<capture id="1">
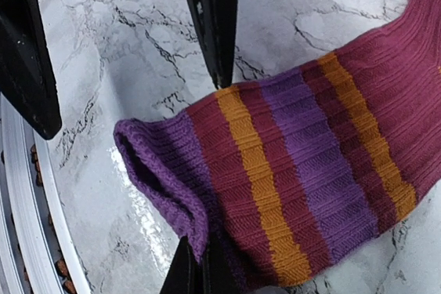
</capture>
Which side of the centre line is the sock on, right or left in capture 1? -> right
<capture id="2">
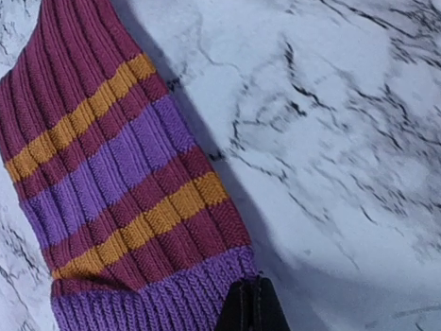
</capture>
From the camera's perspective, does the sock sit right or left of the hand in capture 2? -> left
